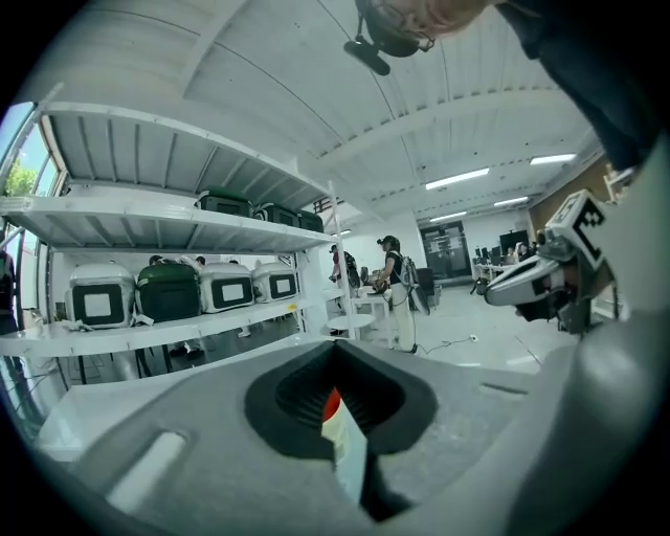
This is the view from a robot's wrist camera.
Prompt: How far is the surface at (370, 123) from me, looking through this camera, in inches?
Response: 59.0

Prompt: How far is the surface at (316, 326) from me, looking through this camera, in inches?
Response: 59.3

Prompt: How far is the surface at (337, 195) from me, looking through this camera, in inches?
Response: 103.0

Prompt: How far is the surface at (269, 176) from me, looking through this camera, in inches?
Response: 36.2

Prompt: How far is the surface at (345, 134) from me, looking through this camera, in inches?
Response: 65.6

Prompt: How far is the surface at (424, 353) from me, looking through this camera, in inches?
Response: 65.9

